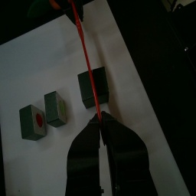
Q: The spot at (168, 6) or the spot at (171, 60): which one is farther away from the camera?
Options: the spot at (171, 60) | the spot at (168, 6)
A: the spot at (168, 6)
Q: Checking: how far is the white board at (46, 69) from my camera right now?
Options: 23.1 cm | 13.7 cm | 39.1 cm
A: 23.1 cm
Q: Estimate the real-world distance between the white board at (46, 69) and the spot at (33, 64).
Options: 3.0 cm | 5.8 cm
A: 3.0 cm
